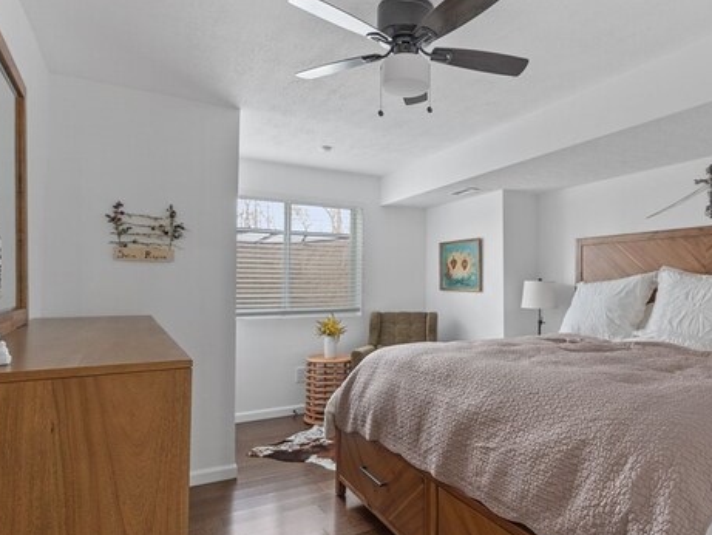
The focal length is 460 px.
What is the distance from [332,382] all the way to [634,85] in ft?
10.4

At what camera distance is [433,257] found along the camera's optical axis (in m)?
5.29

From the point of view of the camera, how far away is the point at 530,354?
2197mm

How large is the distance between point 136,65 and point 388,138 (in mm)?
1817

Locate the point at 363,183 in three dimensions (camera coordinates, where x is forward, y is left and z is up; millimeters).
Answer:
(5120, -102, 906)

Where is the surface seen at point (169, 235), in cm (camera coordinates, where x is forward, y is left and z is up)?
(305, 116, 19)

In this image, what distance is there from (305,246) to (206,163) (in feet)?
5.92

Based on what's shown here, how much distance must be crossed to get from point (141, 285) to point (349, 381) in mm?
1438

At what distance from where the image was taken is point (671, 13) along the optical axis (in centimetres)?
193

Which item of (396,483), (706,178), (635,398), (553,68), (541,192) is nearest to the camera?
(635,398)

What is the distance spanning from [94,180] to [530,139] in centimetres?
276

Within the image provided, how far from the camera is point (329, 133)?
3709 millimetres

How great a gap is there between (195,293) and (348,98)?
1.58m

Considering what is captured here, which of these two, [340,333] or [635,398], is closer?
[635,398]

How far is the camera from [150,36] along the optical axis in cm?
237

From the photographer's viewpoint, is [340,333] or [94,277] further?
[340,333]

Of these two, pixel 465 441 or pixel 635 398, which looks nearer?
pixel 635 398

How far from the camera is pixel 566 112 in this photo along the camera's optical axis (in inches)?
113

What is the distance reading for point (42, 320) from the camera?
2.34 meters

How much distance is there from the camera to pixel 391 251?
5.24m

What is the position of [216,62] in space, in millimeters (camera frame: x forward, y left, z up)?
(2583, 719, 1071)

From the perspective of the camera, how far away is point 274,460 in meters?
3.38

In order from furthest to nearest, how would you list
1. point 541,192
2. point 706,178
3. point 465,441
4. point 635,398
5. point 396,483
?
point 541,192 > point 706,178 > point 396,483 > point 465,441 > point 635,398
